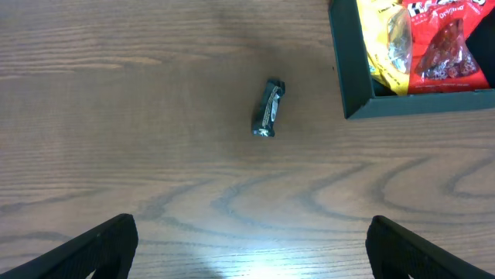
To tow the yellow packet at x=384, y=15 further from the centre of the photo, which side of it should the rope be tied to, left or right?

right

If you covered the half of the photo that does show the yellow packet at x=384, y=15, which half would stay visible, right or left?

left

